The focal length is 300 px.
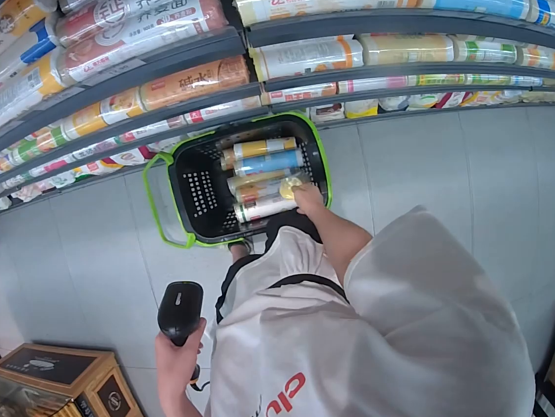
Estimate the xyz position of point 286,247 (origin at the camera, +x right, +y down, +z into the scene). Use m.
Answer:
(0.017, 0.068, 0.527)

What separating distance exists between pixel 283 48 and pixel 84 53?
1.379ft

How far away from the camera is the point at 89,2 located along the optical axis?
312mm

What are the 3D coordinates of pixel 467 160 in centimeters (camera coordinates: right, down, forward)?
(107.4, -26.7, 141.6)

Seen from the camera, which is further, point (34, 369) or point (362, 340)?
point (34, 369)

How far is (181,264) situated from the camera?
1456mm

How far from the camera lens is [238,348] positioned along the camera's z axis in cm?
37.7

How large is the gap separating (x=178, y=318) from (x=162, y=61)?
376mm

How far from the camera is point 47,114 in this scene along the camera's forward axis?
393 mm

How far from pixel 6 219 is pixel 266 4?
93.97 inches

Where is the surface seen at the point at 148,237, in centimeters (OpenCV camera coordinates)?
(-67.5, 15.1, 147.9)

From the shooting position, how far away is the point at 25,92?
1.027ft

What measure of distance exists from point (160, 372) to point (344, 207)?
4.028 feet

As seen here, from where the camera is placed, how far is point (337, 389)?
19.2cm

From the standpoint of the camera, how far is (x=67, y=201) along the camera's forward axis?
58.43 inches

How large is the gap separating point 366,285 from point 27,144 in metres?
0.893

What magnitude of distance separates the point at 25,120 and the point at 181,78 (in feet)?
1.125

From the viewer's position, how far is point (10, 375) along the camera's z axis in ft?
3.591

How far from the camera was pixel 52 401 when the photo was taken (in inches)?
39.69
